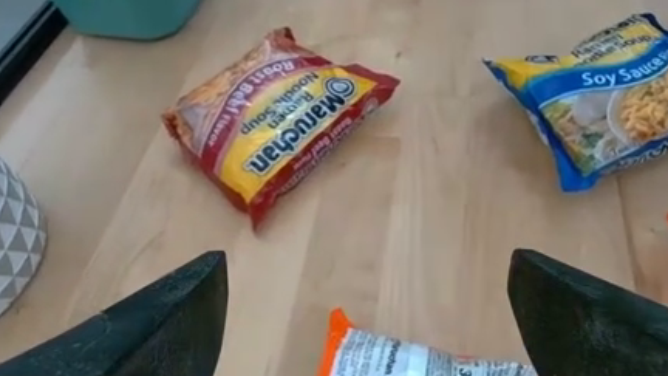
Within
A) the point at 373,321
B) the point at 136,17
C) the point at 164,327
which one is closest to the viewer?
the point at 164,327

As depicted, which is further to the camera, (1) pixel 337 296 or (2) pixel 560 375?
(1) pixel 337 296

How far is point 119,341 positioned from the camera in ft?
0.214

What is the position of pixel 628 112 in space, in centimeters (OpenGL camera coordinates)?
(17.7, 4.5, -30.1)

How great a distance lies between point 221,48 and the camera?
442 mm

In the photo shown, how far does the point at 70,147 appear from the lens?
385 mm

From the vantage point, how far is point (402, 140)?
35.8cm

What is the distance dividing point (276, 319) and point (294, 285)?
0.075ft

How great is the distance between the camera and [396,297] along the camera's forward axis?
11.24 inches

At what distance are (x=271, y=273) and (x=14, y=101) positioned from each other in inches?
11.65

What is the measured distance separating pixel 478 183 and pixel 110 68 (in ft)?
1.081

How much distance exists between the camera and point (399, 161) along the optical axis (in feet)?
1.132

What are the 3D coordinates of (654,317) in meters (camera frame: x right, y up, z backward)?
(0.047, -0.019, -0.073)

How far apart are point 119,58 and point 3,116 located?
0.108 metres

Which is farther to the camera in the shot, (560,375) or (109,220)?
(109,220)

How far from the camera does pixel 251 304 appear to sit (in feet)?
0.955

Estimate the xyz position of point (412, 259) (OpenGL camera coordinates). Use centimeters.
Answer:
(4.6, -4.2, -29.9)

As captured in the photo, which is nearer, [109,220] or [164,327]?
[164,327]

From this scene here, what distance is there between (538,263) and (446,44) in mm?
352

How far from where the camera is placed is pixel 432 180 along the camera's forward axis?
33.3 centimetres

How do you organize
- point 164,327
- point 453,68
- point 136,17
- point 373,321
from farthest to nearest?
point 136,17 → point 453,68 → point 373,321 → point 164,327

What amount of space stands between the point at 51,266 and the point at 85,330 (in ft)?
0.965

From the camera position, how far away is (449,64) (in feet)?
1.317
